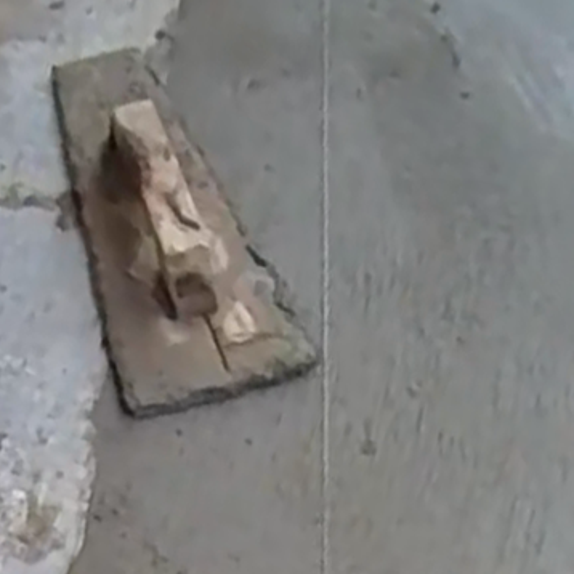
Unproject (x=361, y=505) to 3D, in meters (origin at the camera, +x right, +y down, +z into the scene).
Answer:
(0.044, 0.127, 0.697)

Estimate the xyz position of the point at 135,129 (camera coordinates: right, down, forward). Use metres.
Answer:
(-0.105, -0.109, 0.834)

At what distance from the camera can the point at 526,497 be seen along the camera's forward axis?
70.0 centimetres

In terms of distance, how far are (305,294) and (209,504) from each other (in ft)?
0.574

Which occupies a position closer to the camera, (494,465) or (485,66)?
(494,465)

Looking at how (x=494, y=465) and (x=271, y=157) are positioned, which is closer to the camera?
(x=494, y=465)

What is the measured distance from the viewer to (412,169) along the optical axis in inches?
35.55

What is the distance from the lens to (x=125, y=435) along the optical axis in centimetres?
72.9

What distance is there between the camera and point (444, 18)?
103.4 cm

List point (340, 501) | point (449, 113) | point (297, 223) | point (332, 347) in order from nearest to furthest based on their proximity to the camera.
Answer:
1. point (340, 501)
2. point (332, 347)
3. point (297, 223)
4. point (449, 113)

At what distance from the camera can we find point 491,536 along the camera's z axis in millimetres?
685

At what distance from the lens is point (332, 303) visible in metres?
0.807

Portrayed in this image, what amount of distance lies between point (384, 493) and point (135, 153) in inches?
11.50

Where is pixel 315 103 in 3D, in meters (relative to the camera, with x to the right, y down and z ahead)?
(0.021, -0.143, 0.963)

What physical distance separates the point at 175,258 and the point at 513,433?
232mm

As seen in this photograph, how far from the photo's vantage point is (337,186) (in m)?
0.884

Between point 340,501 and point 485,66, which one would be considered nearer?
point 340,501

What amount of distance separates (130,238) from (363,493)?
0.262 m

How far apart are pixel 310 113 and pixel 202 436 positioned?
0.325 m

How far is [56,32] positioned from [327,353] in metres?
0.433

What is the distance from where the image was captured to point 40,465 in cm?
71.4

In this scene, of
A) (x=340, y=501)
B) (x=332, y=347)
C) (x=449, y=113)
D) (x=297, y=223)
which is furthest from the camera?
(x=449, y=113)

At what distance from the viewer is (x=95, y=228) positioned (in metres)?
0.856
